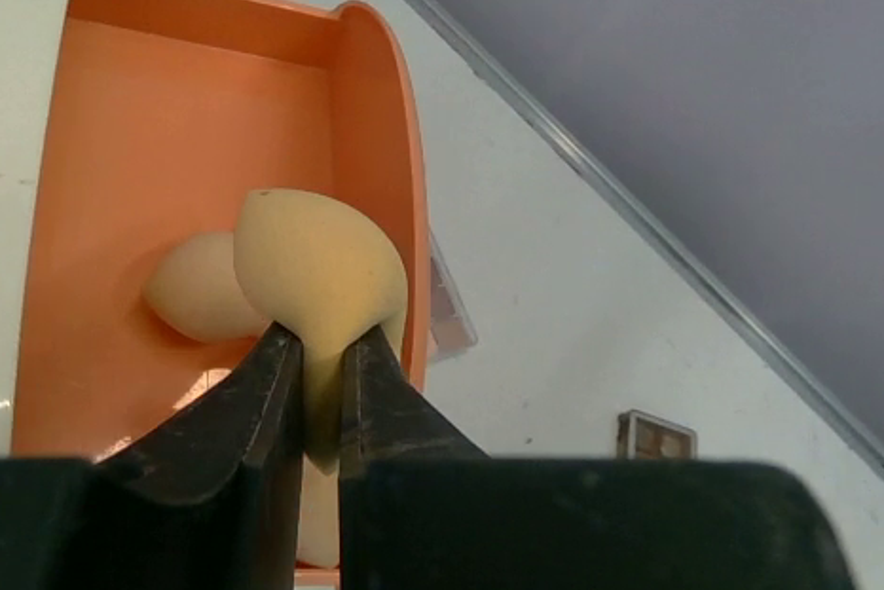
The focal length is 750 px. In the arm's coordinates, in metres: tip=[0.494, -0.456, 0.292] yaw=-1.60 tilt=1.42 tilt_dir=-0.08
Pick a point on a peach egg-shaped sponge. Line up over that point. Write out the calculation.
Peach egg-shaped sponge: at (325, 281)
Where the gripper would land: (329, 337)
Offset right in the picture ≈ -0.006 m
Offset up in the picture ≈ 0.004 m
Picture right, in the arm's axes = (cos(yaw), sin(yaw)) = (cos(-1.60), sin(-1.60)) = (-0.029, -1.000)
Picture up, in the arm's axes = (-sin(yaw), cos(yaw)) = (1.000, -0.029)
Move = offset right · picture right + offset up · picture up = -0.006 · (-0.029, -1.000) + 0.004 · (1.000, -0.029) = (0.004, 0.006) m
Target = tip + move = (0.494, -0.456) + (0.004, 0.006) = (0.498, -0.450) m
Length of the move = √(0.004² + 0.006²) = 0.007 m
Lined up already (within 0.02 m)? 0.007 < 0.02, so yes
